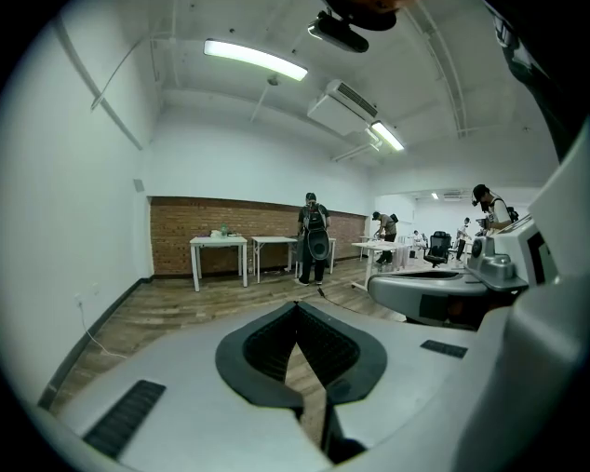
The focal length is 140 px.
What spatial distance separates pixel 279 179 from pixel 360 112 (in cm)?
186.8

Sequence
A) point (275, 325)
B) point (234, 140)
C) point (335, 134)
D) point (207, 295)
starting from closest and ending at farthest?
1. point (275, 325)
2. point (207, 295)
3. point (234, 140)
4. point (335, 134)

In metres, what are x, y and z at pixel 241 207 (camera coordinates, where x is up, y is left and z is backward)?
(0.536, 0.991, -2.481)

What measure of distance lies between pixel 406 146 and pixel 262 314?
5.094m

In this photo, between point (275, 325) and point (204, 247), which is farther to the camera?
point (204, 247)

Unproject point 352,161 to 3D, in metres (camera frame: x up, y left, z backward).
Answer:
(2.225, -1.716, -3.752)

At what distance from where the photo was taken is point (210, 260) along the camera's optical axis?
2284mm

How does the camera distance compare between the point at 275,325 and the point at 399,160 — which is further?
the point at 399,160

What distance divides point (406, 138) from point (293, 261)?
429.7 cm

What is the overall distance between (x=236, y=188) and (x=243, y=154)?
0.675 m

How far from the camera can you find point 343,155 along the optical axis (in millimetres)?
3072

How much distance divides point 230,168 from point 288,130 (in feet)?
5.209

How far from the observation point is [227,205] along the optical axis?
7.716 ft

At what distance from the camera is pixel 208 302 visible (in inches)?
60.51

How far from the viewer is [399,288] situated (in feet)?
0.310

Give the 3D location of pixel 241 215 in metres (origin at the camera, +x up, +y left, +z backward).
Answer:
(0.380, 0.991, -2.494)

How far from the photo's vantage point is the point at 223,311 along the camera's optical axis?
140.8cm

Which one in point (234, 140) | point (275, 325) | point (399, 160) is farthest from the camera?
point (399, 160)

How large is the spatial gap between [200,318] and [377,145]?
4118 millimetres

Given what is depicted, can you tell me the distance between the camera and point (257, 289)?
2.027 m

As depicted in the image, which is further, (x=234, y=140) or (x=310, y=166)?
(x=310, y=166)

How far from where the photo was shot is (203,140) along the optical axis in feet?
6.195

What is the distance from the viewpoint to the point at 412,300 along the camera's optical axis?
8.5cm
